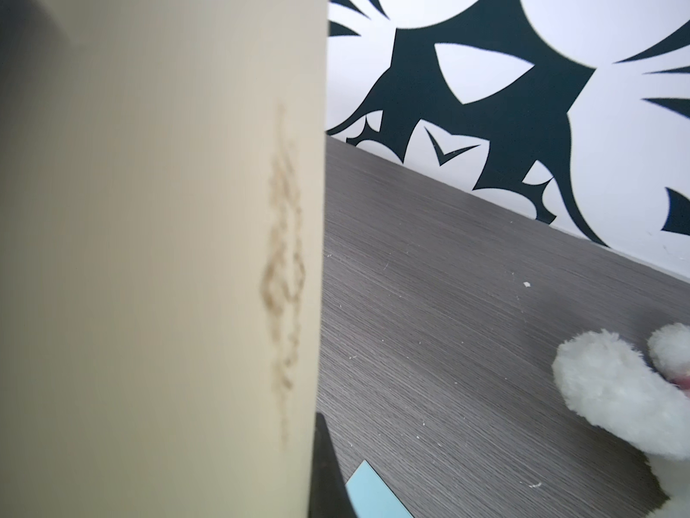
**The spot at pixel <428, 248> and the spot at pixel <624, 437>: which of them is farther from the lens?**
spot at pixel <428, 248>

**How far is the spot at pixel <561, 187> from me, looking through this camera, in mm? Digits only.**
443

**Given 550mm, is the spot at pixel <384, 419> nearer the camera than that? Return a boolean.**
true

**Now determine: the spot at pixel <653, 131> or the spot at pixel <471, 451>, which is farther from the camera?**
spot at pixel <653, 131>

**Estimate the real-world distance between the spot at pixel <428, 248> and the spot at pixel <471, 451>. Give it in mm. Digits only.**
234

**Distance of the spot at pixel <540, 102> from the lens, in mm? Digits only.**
393

